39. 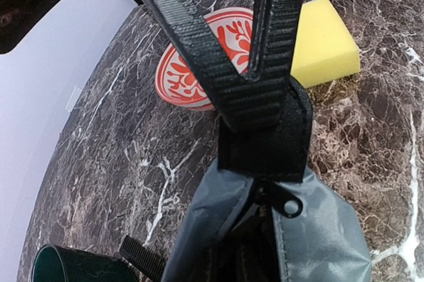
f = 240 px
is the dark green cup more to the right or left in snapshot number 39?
left
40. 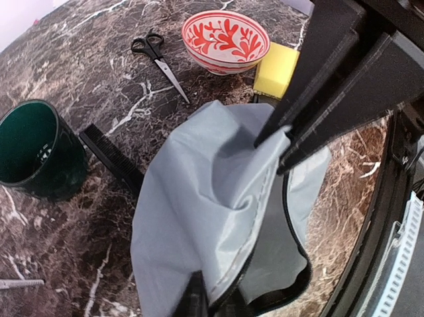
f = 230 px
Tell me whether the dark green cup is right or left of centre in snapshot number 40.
left
